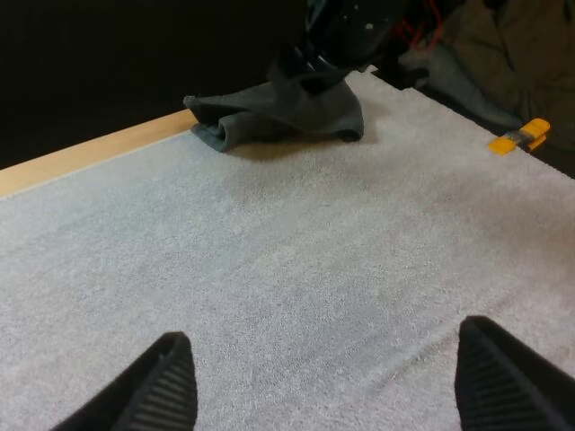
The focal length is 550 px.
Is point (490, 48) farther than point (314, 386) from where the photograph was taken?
Yes

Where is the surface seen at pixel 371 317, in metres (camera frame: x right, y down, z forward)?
(0.065, 0.088, 0.520)

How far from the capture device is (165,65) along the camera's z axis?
785mm

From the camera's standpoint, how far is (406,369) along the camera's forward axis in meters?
0.480

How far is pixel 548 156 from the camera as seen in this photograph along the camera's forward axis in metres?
0.823

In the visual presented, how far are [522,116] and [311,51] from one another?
24.65 inches

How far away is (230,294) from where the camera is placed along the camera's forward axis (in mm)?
528

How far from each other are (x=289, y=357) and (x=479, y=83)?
0.732 metres

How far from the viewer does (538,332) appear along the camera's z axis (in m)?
0.519

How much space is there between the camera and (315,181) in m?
0.665

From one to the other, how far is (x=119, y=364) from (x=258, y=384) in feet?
0.392

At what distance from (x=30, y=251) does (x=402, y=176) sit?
1.405ft

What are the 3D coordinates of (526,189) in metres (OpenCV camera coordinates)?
(0.279, -0.045, 0.687)

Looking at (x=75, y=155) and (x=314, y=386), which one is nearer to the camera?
(x=314, y=386)

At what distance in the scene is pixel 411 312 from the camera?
1.730 feet

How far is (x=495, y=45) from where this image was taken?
1015mm

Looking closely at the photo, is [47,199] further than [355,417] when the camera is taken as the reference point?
Yes
